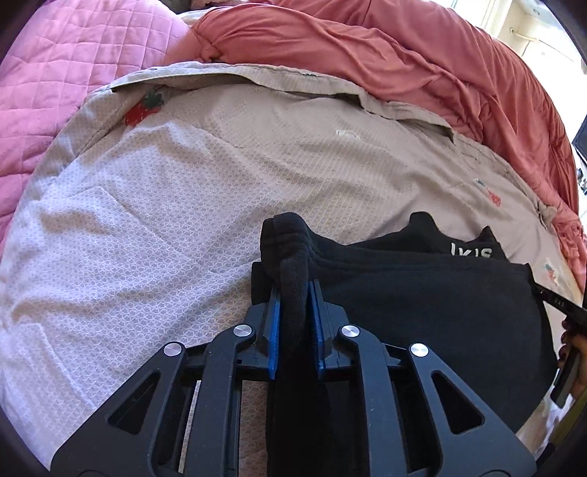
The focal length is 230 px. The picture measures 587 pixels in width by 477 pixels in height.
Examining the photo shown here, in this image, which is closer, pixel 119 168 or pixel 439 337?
pixel 439 337

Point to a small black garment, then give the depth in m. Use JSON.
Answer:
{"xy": [421, 293], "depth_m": 0.130}

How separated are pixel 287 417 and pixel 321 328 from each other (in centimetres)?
5.3

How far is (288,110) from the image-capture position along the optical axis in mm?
258

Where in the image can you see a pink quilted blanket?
(62, 80)

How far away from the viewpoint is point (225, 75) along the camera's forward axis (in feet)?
0.693

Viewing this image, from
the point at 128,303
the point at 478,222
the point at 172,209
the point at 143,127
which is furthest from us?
the point at 478,222

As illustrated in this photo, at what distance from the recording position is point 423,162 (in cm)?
27.2

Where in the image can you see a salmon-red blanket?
(403, 51)

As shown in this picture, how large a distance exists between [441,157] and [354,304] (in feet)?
1.089

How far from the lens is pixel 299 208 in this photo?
177 millimetres

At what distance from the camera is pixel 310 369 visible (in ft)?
0.298

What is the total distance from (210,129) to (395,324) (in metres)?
0.230

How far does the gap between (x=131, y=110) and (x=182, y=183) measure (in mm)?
149

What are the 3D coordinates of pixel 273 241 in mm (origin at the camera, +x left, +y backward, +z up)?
(10, -121, -4)

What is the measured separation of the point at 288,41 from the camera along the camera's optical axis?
11.59 inches

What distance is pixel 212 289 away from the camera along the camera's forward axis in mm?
128

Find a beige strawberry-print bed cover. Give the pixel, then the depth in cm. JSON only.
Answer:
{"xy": [183, 205], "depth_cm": 15.3}

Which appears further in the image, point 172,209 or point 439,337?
point 172,209

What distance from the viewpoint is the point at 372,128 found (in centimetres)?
29.0

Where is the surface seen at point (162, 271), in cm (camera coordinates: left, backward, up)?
(8.2, -12.5, -2.3)
